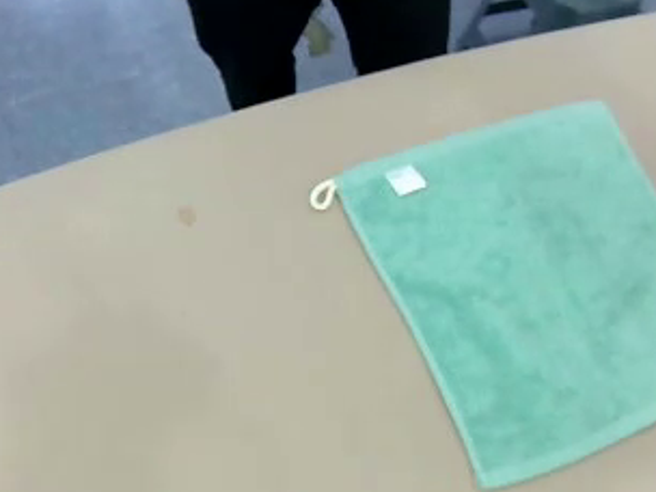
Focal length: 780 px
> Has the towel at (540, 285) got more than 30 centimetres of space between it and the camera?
yep
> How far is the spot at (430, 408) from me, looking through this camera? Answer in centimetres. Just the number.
69.4
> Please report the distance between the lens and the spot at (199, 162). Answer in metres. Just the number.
0.787
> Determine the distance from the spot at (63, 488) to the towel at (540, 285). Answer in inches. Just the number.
19.3
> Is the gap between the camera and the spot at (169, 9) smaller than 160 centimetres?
nope
